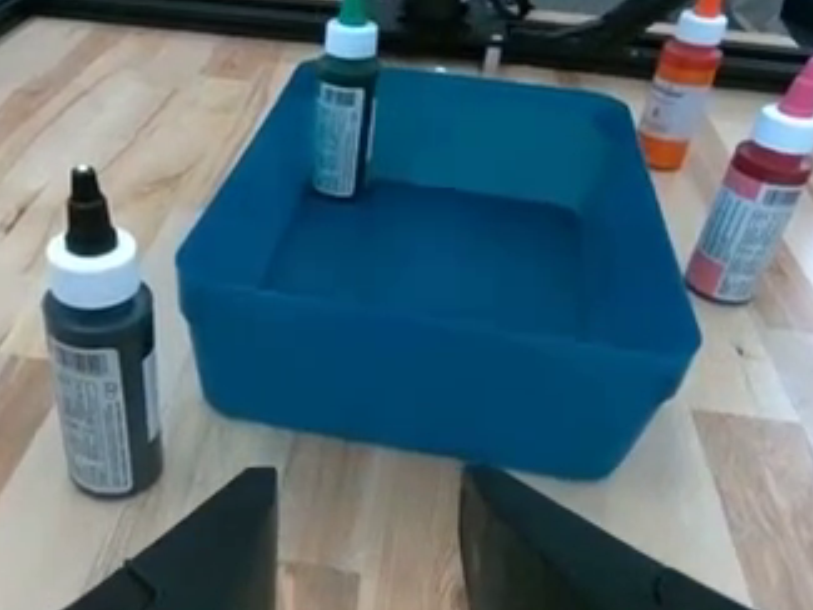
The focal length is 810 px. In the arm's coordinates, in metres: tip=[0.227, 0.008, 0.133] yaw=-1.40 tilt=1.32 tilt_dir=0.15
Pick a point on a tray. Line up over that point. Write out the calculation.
Tray: pixel (434, 346)
Going straight down, the gripper lands: below the picture
Gap right in the picture ≈ 0.041 m
Gap up in the picture ≈ 0.152 m
Picture right, in the arm's axes = (cos(yaw), sin(yaw)) = (cos(-1.40), sin(-1.40)) = (0.170, -0.985)
Picture up, in the arm's axes = (-sin(yaw), cos(yaw)) = (0.985, 0.170)
Move = gap right · picture right + gap up · picture up = 0.041 · (0.170, -0.985) + 0.152 · (0.985, 0.170) = (0.157, -0.015) m
Goal = tip + move = (0.227, 0.008) + (0.157, -0.015) = (0.384, -0.007) m
Length of the move = √(0.157² + (-0.015)²) = 0.158 m
Lined up before moving (within 0.02 m)? 0.158 ≥ 0.02, so no
